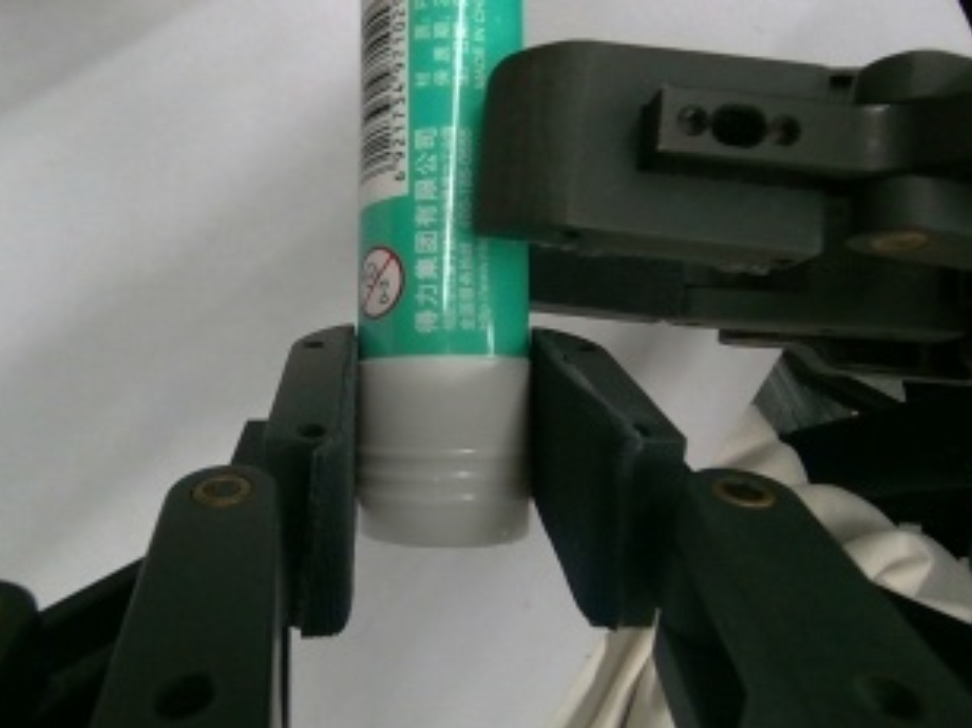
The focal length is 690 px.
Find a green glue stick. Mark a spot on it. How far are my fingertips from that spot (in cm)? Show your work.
Where the fingertips would meet: at (456, 391), depth ≈ 11.2 cm
Green glue stick: at (444, 337), depth ≈ 9.0 cm
Ahead = object depth − fingertip depth = 9.0 − 11.2 = -2.2 cm
Right of the fingertips ≈ -0.3 cm
Down from the fingertips ≈ -0.8 cm
Total distance = √(ahead² + right² + down²) = √((-2.2)² + (-0.3)² + (-0.8)²) = 2.4 cm
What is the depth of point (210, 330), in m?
0.164
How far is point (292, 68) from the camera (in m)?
0.180
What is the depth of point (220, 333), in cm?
16.5
